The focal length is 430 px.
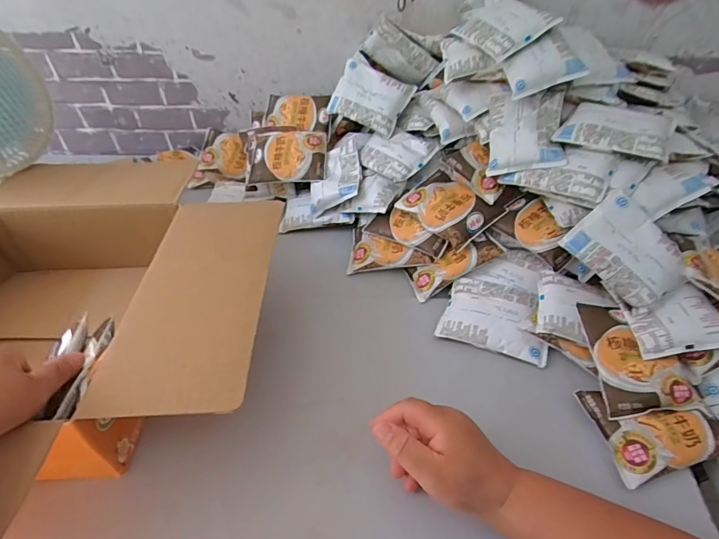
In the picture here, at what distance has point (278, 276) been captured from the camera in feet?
2.075

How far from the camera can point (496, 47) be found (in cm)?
54.9

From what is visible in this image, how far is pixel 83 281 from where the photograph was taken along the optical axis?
64.1 centimetres

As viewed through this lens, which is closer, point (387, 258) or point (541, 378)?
point (541, 378)

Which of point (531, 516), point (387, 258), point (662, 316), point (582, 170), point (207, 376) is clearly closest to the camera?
point (531, 516)

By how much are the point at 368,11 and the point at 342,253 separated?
0.406 meters

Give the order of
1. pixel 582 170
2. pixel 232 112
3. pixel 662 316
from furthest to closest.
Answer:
1. pixel 232 112
2. pixel 582 170
3. pixel 662 316

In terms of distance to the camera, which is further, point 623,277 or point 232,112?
point 232,112

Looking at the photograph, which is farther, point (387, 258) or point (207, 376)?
point (387, 258)

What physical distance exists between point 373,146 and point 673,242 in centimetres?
42.9

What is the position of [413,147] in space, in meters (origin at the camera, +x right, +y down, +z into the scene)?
(0.083, -0.184, 0.654)

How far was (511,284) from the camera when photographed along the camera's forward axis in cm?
54.7

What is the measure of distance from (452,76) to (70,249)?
0.580 metres

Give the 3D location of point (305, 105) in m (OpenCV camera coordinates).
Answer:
(-0.092, -0.281, 0.758)

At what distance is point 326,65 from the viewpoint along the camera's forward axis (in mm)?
787

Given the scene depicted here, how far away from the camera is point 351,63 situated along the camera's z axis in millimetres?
717

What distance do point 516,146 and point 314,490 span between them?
0.460 metres

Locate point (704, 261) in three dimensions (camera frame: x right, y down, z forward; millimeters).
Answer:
(375, -9, 447)

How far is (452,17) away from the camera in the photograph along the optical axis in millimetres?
715

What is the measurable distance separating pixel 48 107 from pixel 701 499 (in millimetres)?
961

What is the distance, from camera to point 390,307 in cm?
57.2

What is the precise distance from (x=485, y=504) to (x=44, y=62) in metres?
1.006

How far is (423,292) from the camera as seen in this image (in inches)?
22.53
